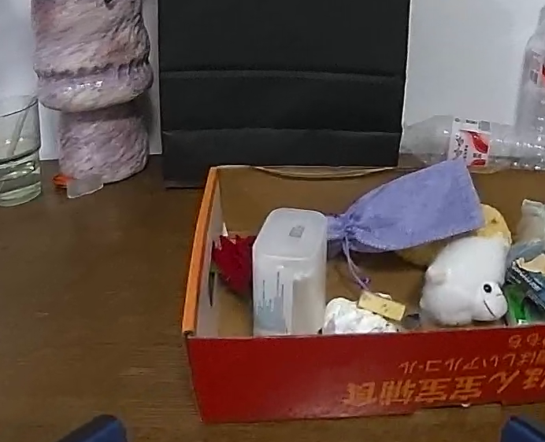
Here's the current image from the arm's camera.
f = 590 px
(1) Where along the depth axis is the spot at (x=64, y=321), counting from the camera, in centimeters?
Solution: 44.0
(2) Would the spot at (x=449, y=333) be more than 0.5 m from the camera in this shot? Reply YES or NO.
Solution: NO
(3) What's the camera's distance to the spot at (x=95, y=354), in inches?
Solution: 16.0
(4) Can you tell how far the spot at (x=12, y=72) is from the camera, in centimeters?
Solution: 71.5
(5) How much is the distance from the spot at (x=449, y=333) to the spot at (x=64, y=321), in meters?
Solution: 0.293
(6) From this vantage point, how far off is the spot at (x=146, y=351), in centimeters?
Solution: 41.0
